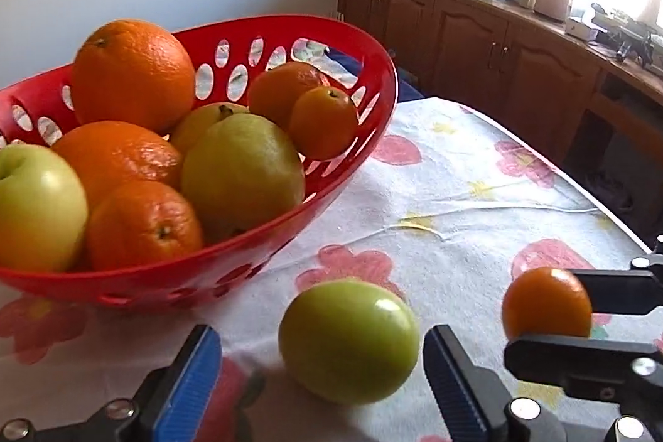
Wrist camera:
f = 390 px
1. What would you say the width of the loose green apple is? In cm, please. Tell me briefly.
My estimate is 5.4 cm.
